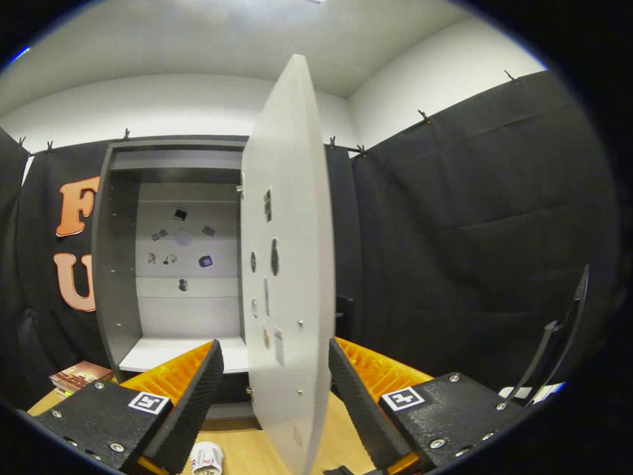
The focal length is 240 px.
Q: How far back from the lens is the black cloth wall seen at (459, 249)? Round it.
A: about 86 cm
Q: Which one's nearer, the point at (445, 194) or the point at (171, 316)?
A: the point at (171, 316)
Q: Need the camera-distance difference: the point at (164, 110) minus the pale shelf seen at (169, 351). Round it.
A: about 57 cm
